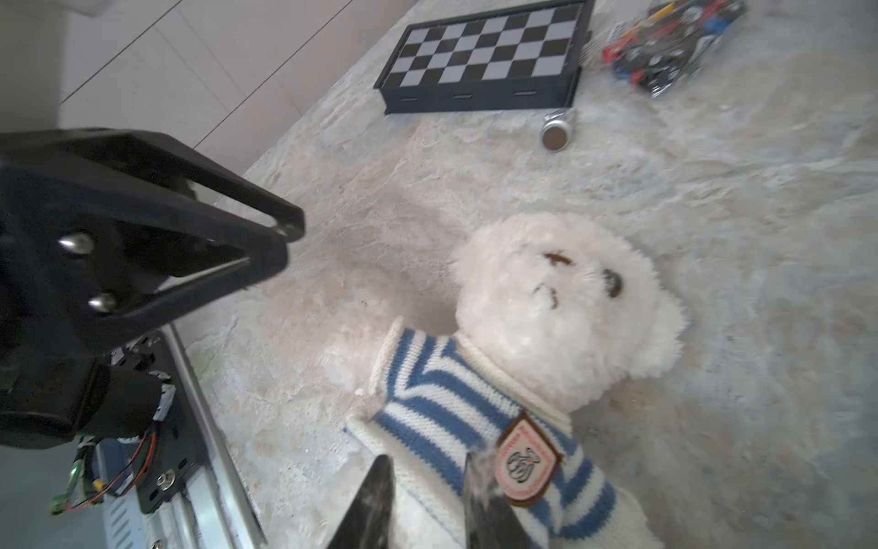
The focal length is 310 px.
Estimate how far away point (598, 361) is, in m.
0.164
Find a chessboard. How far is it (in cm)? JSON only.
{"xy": [492, 60], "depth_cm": 35.7}
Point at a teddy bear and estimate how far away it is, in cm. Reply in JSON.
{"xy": [571, 321], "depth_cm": 15.4}
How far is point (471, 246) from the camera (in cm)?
23.4
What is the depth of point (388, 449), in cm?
15.3
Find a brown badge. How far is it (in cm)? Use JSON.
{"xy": [528, 458], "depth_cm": 15.0}
